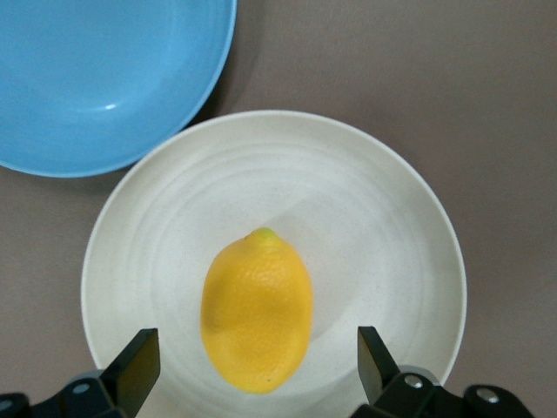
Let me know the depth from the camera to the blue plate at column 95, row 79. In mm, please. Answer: About 199 mm
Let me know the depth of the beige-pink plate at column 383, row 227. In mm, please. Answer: About 204 mm
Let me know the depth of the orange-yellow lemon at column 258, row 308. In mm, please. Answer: About 165 mm
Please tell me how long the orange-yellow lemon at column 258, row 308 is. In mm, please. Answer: About 85 mm
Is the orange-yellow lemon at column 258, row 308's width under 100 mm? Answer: Yes
